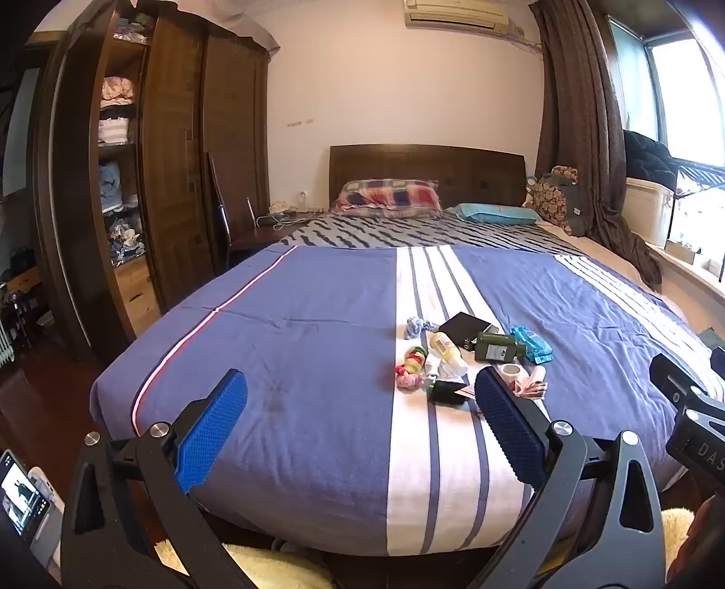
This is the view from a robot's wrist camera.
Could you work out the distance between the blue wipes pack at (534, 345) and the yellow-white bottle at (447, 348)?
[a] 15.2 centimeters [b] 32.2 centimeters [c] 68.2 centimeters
a
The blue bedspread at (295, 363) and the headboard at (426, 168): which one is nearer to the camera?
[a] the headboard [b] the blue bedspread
b
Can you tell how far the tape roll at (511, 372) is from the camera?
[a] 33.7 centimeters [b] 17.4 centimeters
a
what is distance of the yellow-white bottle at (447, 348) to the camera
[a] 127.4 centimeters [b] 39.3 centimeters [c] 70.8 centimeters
b
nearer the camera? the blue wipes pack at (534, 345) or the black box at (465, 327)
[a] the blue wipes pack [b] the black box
a
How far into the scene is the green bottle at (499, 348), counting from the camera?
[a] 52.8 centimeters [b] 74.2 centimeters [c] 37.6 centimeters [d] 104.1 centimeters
c
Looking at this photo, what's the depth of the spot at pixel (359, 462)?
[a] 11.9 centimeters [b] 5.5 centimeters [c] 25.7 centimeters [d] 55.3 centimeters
c
